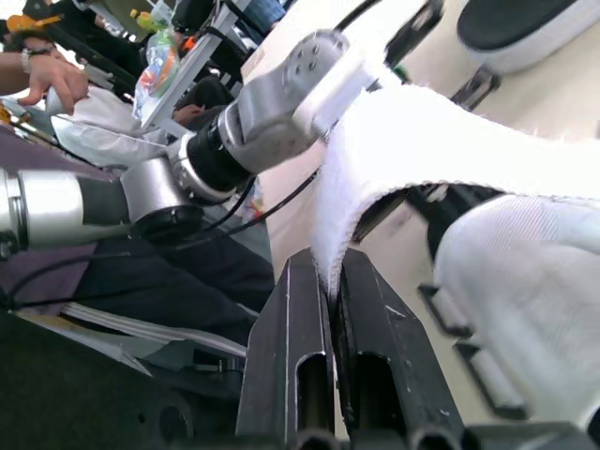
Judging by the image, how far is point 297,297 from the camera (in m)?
0.071

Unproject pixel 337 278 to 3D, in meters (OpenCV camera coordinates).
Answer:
(0.007, 0.011, 0.076)

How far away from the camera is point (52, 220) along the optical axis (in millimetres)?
282

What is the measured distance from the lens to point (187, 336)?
2.614ft

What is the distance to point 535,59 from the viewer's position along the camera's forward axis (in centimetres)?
21.7

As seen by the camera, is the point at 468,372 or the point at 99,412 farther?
the point at 99,412

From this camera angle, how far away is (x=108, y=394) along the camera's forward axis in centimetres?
27.5

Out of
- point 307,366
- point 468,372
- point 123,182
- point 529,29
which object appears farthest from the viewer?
point 123,182

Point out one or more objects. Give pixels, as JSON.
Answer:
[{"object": "white strap", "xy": [441, 140]}]

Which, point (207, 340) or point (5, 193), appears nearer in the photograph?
point (5, 193)

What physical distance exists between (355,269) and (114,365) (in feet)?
0.933

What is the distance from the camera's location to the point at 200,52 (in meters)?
1.075

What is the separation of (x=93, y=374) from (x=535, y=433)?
0.995 ft

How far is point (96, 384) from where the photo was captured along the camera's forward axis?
0.271 meters

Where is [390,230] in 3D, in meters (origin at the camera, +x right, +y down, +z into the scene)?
(0.064, 0.003, 0.264)

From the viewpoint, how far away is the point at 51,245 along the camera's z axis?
0.963 ft

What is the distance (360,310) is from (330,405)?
0.017m

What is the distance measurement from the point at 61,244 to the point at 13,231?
3.4 centimetres
